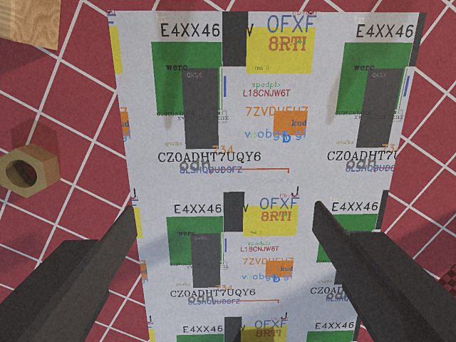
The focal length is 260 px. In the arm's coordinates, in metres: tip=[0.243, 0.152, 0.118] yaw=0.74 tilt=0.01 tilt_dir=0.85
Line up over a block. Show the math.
Block: at (30, 21)
Spot straight below the gripper: (223, 186)
Error right in the image ≈ -0.103 m
Error up in the image ≈ 0.112 m
Image right, in the arm's axes = (cos(yaw), sin(yaw)) = (cos(0.74), sin(0.74)) = (0.738, 0.674)
Image up, in the arm's axes = (-sin(yaw), cos(yaw)) = (-0.674, 0.738)
Move = error right × image right + error up × image up = -0.103 × (0.738, 0.674) + 0.112 × (-0.674, 0.738) = (-0.152, 0.013) m
New position = tip + move = (0.243, 0.152) + (-0.152, 0.013) = (0.091, 0.165) m
Length of the move = √((-0.152)² + 0.013²) = 0.153 m
Lined up before the move (within 0.02 m)? 0.153 ≥ 0.02, so no
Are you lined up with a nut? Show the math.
Nut: at (18, 175)
Spot straight below the gripper: (223, 186)
Error right in the image ≈ -0.151 m
Error up in the image ≈ 0.016 m
Image right, in the arm's axes = (cos(yaw), sin(yaw)) = (cos(0.74), sin(0.74)) = (0.738, 0.674)
Image up, in the arm's axes = (-sin(yaw), cos(yaw)) = (-0.674, 0.738)
Move = error right × image right + error up × image up = -0.151 × (0.738, 0.674) + 0.016 × (-0.674, 0.738) = (-0.122, -0.090) m
New position = tip + move = (0.243, 0.152) + (-0.122, -0.090) = (0.121, 0.062) m
Length of the move = √((-0.122)² + (-0.090)²) = 0.152 m
Lined up (within 0.02 m)? 0.152 ≥ 0.02, so no
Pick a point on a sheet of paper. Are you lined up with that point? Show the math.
Sheet of paper: at (256, 161)
Spot straight below the gripper: (223, 186)
Error right in the image ≈ 0.026 m
Error up in the image ≈ 0.020 m
Image right, in the arm's axes = (cos(yaw), sin(yaw)) = (cos(0.74), sin(0.74)) = (0.738, 0.674)
Image up, in the arm's axes = (-sin(yaw), cos(yaw)) = (-0.674, 0.738)
Move = error right × image right + error up × image up = 0.026 × (0.738, 0.674) + 0.020 × (-0.674, 0.738) = (0.006, 0.032) m
New position = tip + move = (0.243, 0.152) + (0.006, 0.032) = (0.249, 0.184) m
Length of the move = √(0.006² + 0.032²) = 0.033 m
Lined up (within 0.02 m)? 0.033 ≥ 0.02, so no
